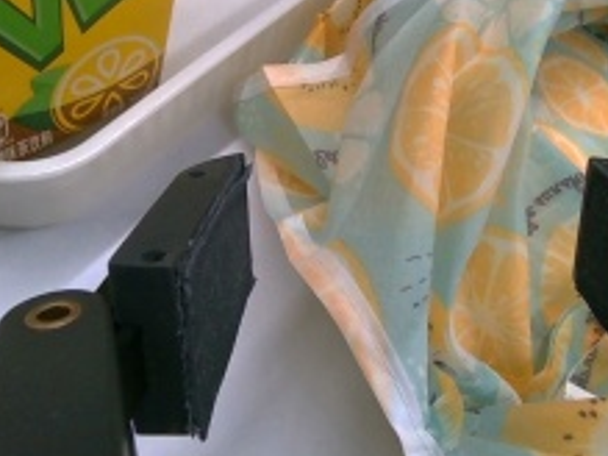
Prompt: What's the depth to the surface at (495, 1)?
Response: The surface at (495, 1) sits about 15.0 centimeters away.

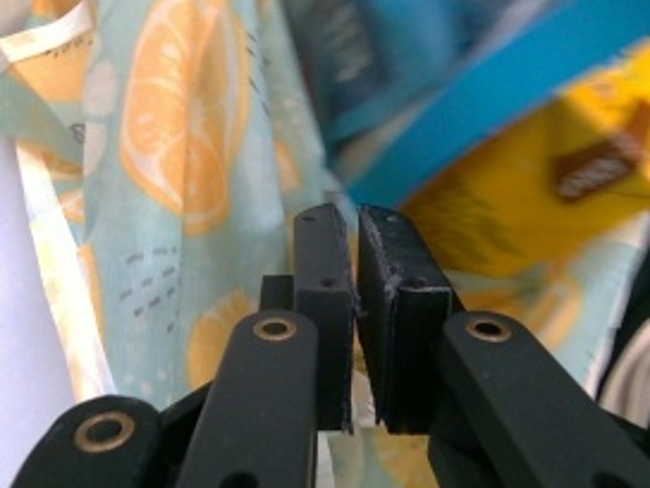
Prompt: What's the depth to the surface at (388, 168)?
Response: The surface at (388, 168) sits about 9.9 centimeters away.

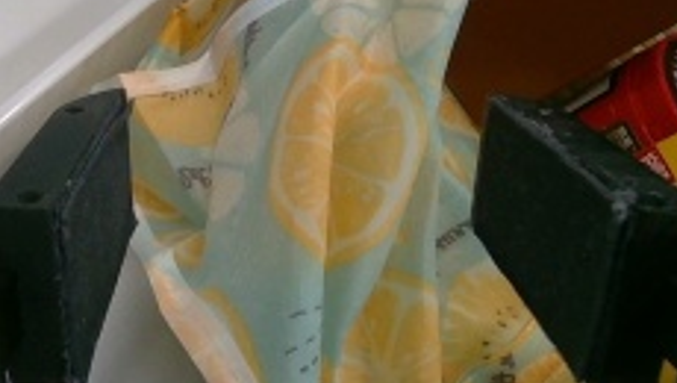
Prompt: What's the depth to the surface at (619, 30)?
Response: The surface at (619, 30) sits about 22.6 centimeters away.

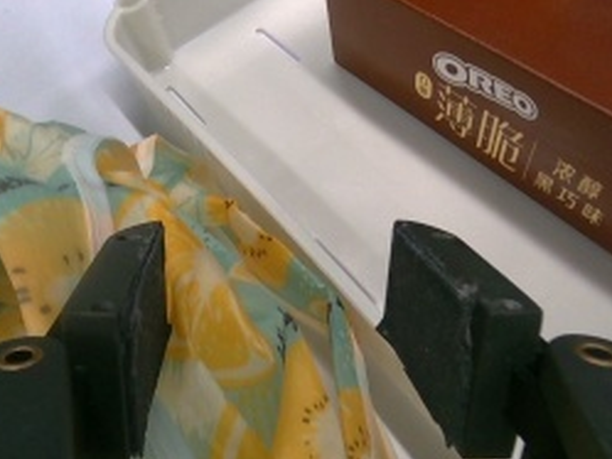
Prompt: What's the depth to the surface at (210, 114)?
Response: The surface at (210, 114) sits about 24.7 centimeters away.

